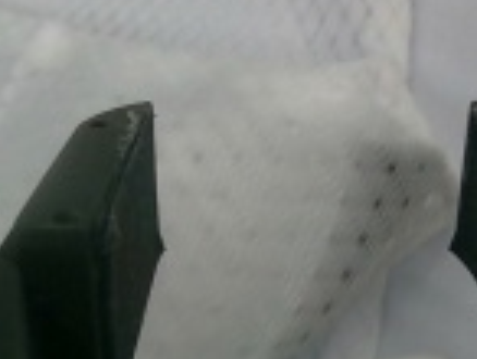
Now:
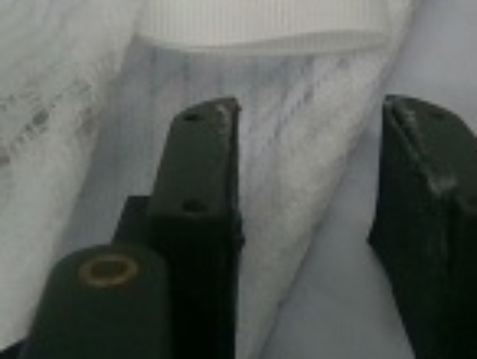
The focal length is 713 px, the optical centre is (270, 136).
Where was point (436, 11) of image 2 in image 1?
hidden
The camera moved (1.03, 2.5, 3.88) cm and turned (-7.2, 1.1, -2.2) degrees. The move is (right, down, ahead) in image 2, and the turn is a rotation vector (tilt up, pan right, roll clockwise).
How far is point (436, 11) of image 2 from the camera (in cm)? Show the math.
In image 1: hidden, so can't triangulate
Estimated depth ~ 12.0 cm
